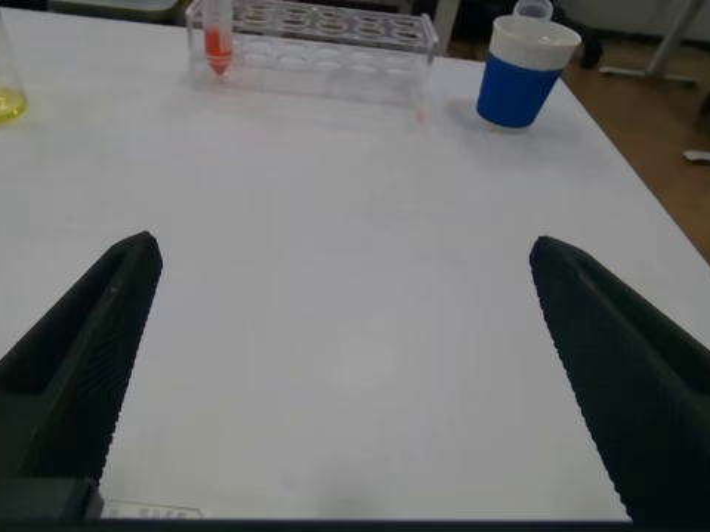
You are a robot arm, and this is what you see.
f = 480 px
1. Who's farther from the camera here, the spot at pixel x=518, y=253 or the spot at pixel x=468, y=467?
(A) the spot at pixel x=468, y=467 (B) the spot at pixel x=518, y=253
B
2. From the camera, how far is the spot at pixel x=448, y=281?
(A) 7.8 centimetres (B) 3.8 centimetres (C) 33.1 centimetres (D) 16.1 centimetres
C
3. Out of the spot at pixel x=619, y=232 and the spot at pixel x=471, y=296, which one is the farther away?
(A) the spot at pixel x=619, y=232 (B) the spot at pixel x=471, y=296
A
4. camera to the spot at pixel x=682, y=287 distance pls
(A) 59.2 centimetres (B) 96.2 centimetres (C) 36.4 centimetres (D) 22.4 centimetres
C
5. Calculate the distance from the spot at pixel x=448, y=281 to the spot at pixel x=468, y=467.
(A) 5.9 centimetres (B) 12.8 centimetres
B
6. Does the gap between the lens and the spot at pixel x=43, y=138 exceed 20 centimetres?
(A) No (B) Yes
B
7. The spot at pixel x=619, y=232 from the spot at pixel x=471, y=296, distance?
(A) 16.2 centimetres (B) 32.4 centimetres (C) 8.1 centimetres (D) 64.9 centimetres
A
